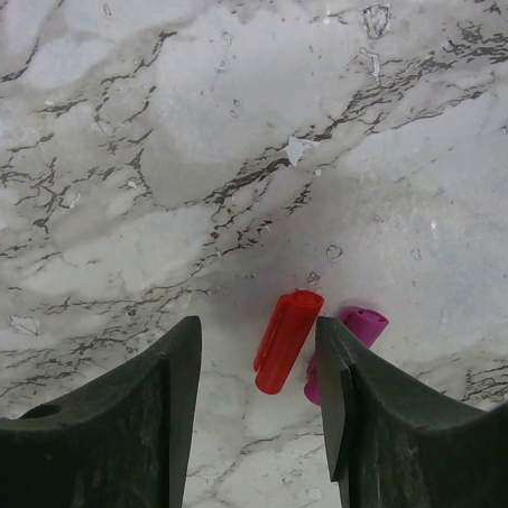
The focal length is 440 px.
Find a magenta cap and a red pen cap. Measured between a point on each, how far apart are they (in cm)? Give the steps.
Magenta cap: pixel (368, 324), depth ≈ 15.6 cm
Red pen cap: pixel (295, 313), depth ≈ 15.4 cm
Gap in the image plane ≈ 2.6 cm
Depth gap = 15.6 - 15.4 = 0.2 cm
Distance = sqrt(gap in the image plane^2 + depth gap^2) = sqrt(2.6^2 + 0.2^2) = 2.6 cm
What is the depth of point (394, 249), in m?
0.153
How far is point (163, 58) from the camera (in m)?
0.133
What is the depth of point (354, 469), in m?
0.077
